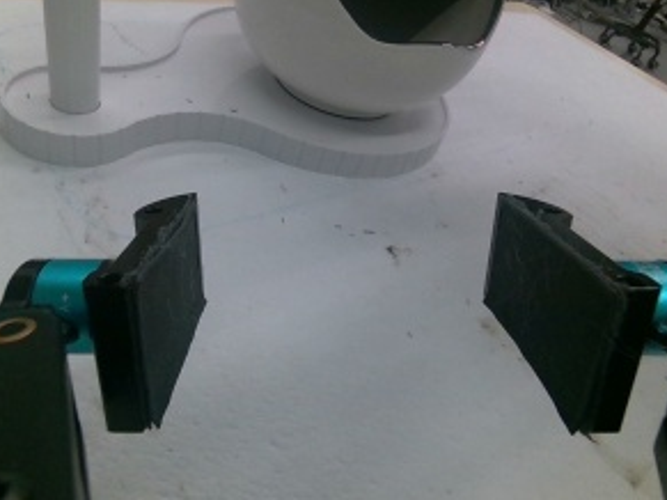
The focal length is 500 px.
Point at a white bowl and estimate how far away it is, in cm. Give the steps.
Pixel: (361, 76)
Endpoints: (240, 19), (477, 58)
Size in the image = sqrt((477 - 240)**2 + (58 - 19)**2) = 240 px
Real size ~ 11.8 cm
Depth = focal length * real size / size in the image = 500 * 11.8 / 240 = 24.6 cm
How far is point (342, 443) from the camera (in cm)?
15.4
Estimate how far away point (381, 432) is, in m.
0.160
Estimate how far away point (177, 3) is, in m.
0.338
